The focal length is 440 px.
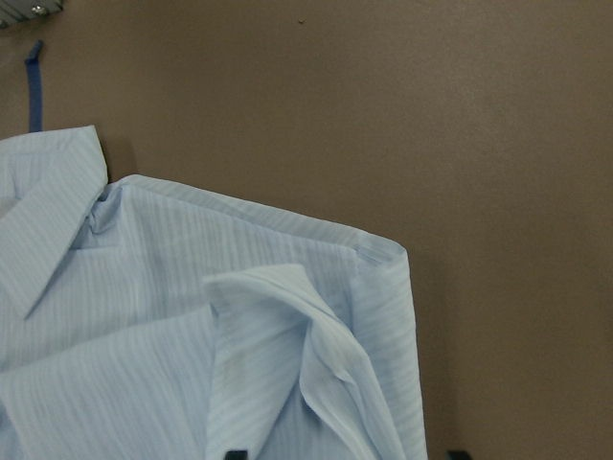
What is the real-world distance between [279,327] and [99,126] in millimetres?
179

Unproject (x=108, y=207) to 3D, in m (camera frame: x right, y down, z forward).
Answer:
(-0.119, -0.013, 0.265)

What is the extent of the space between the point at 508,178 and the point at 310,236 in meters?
0.106

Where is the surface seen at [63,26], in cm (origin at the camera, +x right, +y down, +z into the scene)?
(-16.6, -13.8, 30.0)

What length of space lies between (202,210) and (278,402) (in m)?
0.114

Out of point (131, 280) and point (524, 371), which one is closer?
point (524, 371)

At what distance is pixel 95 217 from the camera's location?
26.6cm

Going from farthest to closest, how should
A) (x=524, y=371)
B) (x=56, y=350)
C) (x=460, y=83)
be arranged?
(x=56, y=350)
(x=460, y=83)
(x=524, y=371)

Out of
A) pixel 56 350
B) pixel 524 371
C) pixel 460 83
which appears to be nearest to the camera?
pixel 524 371

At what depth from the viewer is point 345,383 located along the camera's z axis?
20.9 cm

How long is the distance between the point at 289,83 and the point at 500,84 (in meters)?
0.116

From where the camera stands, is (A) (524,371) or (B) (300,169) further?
(B) (300,169)

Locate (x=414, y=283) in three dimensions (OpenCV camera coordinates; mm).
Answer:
(55, 28, 228)

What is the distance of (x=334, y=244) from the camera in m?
0.237

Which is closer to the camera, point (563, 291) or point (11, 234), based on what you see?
point (563, 291)

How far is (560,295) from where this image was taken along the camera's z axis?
21.2 cm

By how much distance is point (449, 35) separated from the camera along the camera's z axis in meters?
0.244

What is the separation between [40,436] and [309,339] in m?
0.175

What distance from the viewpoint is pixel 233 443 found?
20.5cm

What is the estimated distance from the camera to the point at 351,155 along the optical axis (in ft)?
0.804

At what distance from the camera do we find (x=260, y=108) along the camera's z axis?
0.261 meters

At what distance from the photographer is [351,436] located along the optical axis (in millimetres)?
209

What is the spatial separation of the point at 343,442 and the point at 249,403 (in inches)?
1.94
